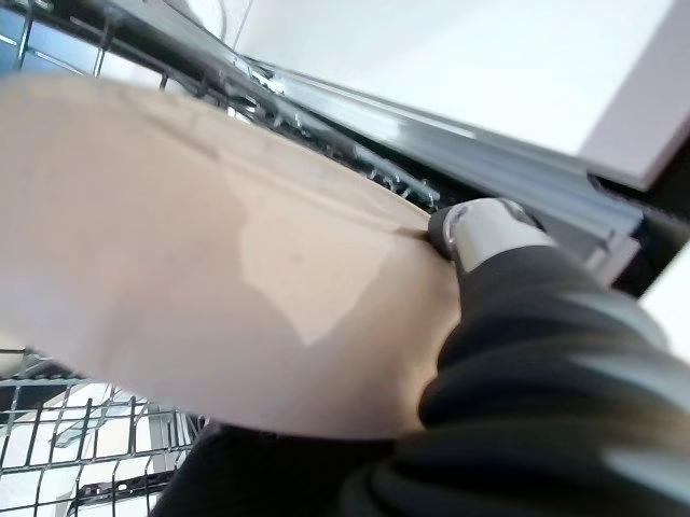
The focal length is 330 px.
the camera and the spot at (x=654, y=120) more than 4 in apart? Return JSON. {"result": true}
